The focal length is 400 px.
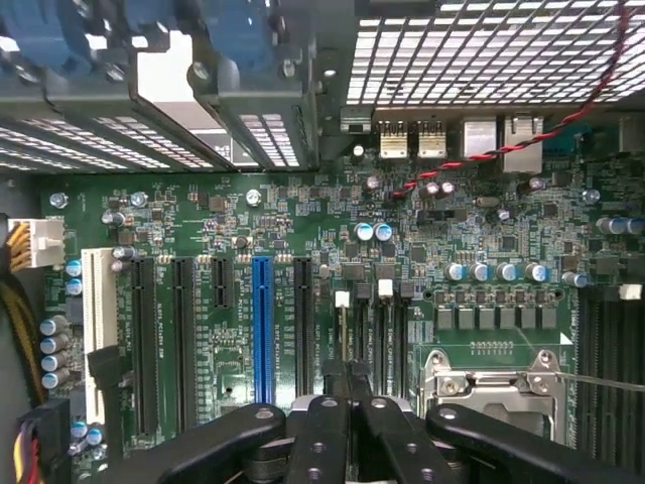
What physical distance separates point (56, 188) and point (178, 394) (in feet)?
0.41

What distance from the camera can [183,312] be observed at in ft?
0.65

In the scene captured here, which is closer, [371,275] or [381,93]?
[381,93]

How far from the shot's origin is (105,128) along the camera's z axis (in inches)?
4.62

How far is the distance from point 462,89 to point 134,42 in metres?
0.11

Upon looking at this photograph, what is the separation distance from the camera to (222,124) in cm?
11.5

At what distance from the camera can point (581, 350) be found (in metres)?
0.20

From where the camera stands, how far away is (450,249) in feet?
0.66

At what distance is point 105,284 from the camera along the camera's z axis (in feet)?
0.63

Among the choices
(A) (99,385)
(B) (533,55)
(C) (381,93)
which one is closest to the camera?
(B) (533,55)

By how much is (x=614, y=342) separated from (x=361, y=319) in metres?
0.13

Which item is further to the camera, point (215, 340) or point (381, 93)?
point (215, 340)

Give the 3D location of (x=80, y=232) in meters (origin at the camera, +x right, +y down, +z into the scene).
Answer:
(-0.124, -0.007, 0.203)

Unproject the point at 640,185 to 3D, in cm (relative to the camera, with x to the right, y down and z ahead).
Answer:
(16.3, -3.2, 20.0)

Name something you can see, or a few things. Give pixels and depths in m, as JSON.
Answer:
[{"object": "silver processor socket", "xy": [494, 378], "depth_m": 0.198}]

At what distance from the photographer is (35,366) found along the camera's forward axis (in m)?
0.20

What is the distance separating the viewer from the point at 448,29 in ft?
0.33

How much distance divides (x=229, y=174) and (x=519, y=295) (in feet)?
0.52
